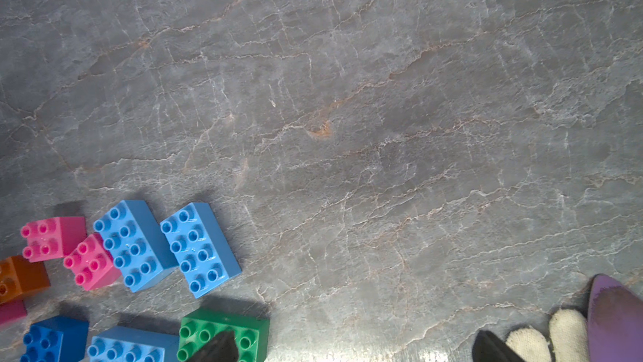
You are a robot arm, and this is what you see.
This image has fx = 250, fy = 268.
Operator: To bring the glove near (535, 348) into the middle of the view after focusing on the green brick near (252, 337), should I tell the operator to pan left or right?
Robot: right
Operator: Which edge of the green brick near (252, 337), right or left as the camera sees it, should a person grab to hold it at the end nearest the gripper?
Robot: right
